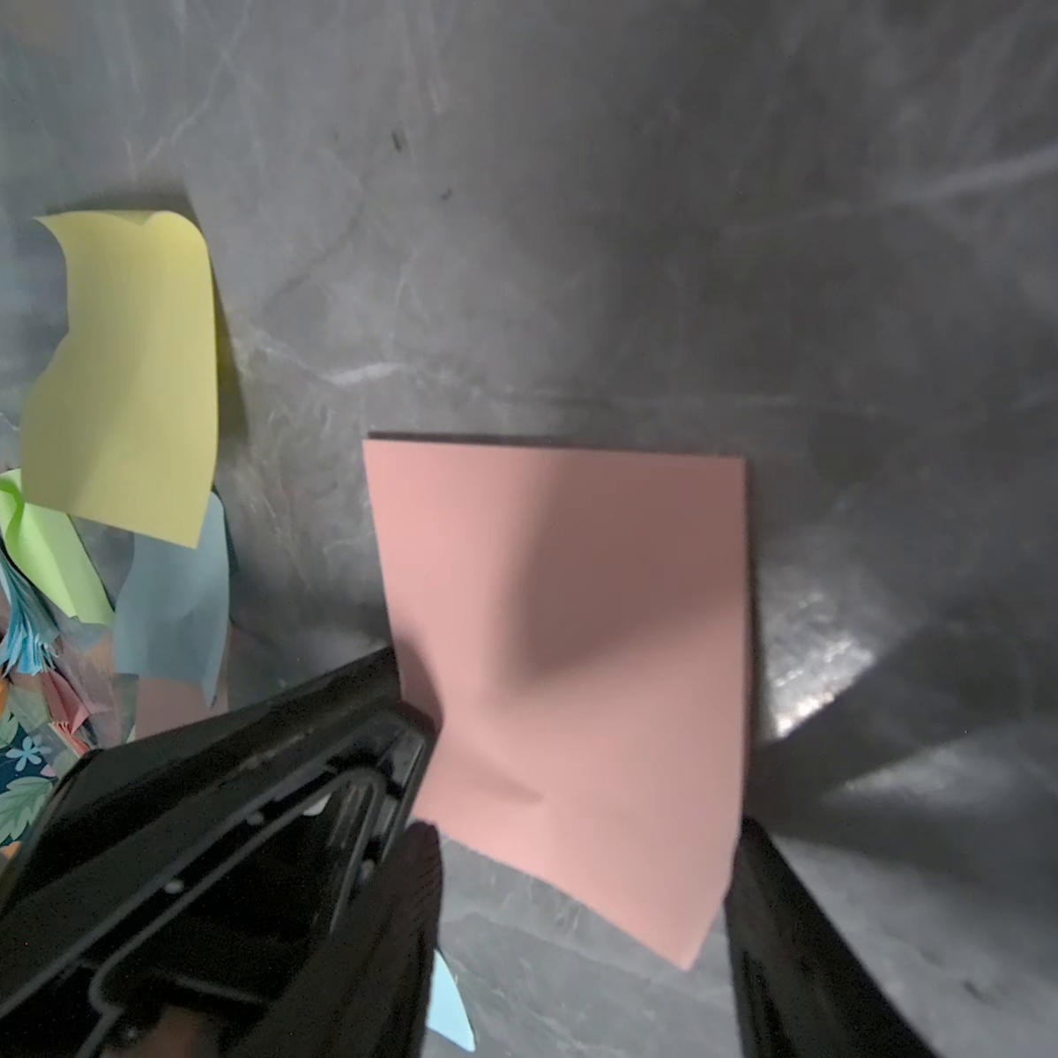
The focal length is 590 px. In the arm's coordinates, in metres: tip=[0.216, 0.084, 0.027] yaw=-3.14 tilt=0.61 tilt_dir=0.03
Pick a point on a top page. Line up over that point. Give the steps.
Top page: pixel (561, 585)
Going straight down, the gripper lands at: (620, 780)
Error right in the picture: about -0.015 m
Error up in the picture: about 0.033 m
Picture right, in the arm's axes = (cos(yaw), sin(yaw)) = (cos(-3.14), sin(-3.14)) = (-1.000, -0.002)
Picture up, in the arm's axes = (-sin(yaw), cos(yaw)) = (0.002, -1.000)
Move = error right * picture right + error up * picture up = -0.015 * (-1.000, -0.002) + 0.033 * (0.002, -1.000) = (0.015, -0.033) m
Target = tip + move = (0.216, 0.084) + (0.015, -0.033) = (0.231, 0.051) m
Distance to move = sqrt(0.015^2 + (-0.033)^2) = 0.036 m
Lined up before the move (within 0.02 m)? 0.036 >= 0.02, so no
